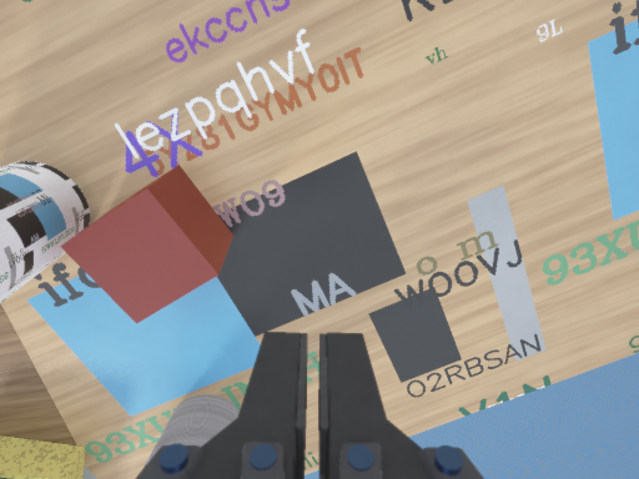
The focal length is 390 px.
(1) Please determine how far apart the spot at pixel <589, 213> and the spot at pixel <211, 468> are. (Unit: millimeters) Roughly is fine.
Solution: My estimate is 265 mm.
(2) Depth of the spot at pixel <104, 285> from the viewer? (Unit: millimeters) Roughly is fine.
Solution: It's roughly 187 mm from the lens.
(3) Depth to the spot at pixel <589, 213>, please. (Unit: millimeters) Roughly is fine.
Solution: About 245 mm.
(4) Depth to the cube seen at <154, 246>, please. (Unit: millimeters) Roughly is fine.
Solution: Depth: 181 mm.
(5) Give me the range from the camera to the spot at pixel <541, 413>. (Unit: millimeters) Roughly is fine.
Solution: Roughly 1330 mm from the viewpoint.
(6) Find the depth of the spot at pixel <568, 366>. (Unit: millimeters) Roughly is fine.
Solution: Its depth is about 293 mm.
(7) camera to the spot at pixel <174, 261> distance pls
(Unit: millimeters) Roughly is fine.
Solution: Around 184 mm.
